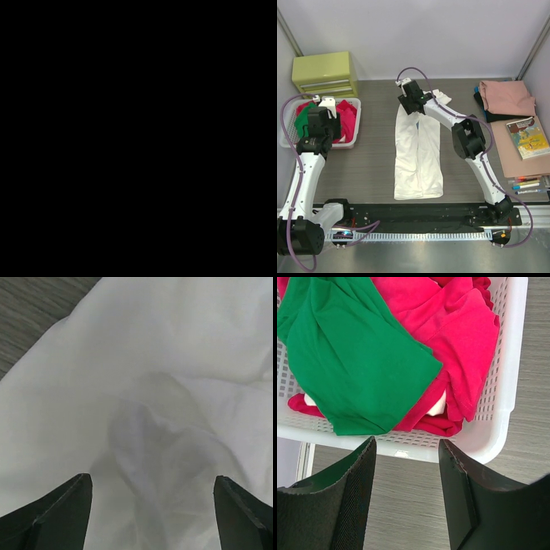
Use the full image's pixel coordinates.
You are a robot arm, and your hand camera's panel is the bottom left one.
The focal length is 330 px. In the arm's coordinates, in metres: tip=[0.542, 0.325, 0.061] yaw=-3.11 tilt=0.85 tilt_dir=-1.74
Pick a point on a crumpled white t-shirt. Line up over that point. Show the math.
Crumpled white t-shirt: pixel (206, 351)
Going straight down, the gripper lands at: (144, 476)
Error right in the picture ~ 0.034 m
Error up in the picture ~ 0.066 m
Picture right, in the arm's axes = (cos(yaw), sin(yaw)) = (cos(-3.11), sin(-3.11)) = (-1.000, -0.032)
Picture up, in the arm's axes = (-sin(yaw), cos(yaw)) = (0.032, -1.000)
Move = error right * picture right + error up * picture up = 0.034 * (-1.000, -0.032) + 0.066 * (0.032, -1.000) = (-0.032, -0.067) m
Goal = tip + move = (0.542, 0.325) + (-0.032, -0.067) = (0.510, 0.258) m
Length of the move = sqrt((-0.032)**2 + (-0.067)**2) = 0.074 m
Lined up to begin with (within 0.02 m)? 0.074 >= 0.02, so no
